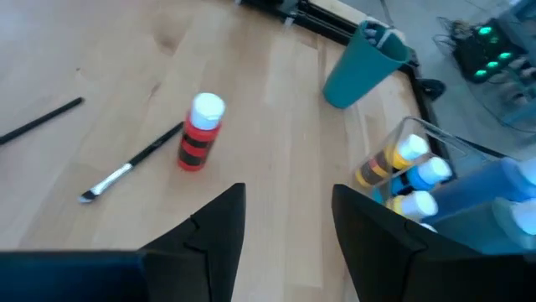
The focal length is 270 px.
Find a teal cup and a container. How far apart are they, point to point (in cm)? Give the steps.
Teal cup: at (364, 62), depth ≈ 38.2 cm
Container: at (410, 168), depth ≈ 33.6 cm
Offset in the image plane ≈ 15.1 cm
Depth offset = 38.2 − 33.6 = 4.6 cm
Total distance = √(offset in the image plane² + depth offset²) = √(15.1² + 4.6²) = 15.8 cm
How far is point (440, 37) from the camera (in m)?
3.29
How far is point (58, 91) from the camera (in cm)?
29.6
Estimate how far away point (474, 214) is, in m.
0.27
